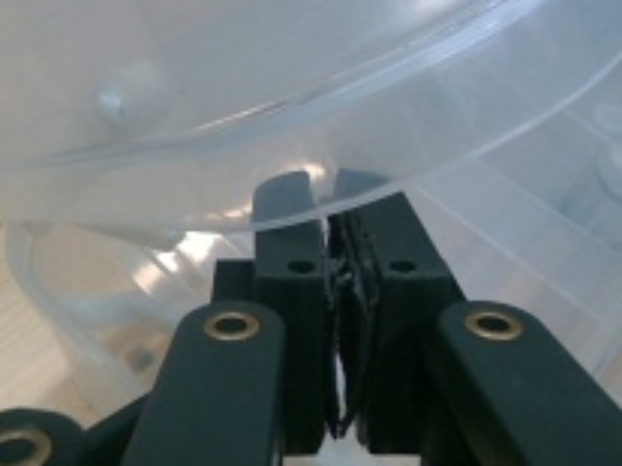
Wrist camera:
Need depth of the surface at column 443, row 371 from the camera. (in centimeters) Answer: The camera is 7.7 cm from the surface at column 443, row 371.
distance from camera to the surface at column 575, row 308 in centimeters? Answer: About 33.7 cm.
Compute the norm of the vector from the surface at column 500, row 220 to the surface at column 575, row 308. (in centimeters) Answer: Approximately 5.9 cm.
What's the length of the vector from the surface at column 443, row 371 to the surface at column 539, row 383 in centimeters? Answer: Best guess: 1.2 cm.
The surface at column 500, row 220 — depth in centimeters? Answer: The depth is 35.8 cm.
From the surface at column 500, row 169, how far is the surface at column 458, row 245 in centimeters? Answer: Just about 6.4 cm.
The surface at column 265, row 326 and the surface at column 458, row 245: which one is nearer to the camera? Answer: That's the surface at column 265, row 326.
